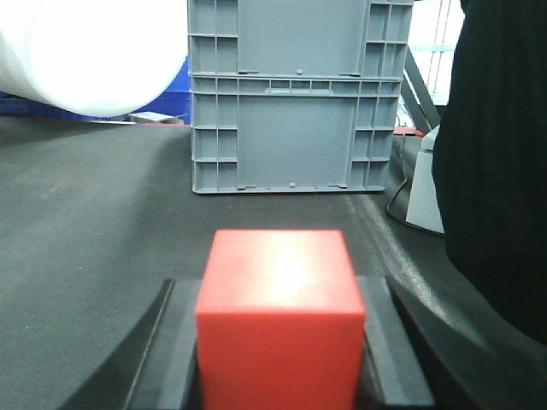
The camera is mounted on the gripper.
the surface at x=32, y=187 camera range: 0.834 m.
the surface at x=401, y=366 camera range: 0.084 m.
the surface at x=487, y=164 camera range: 0.406 m.
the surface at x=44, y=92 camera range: 1.094 m.
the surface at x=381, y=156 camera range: 0.857 m.
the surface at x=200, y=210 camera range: 0.775 m.
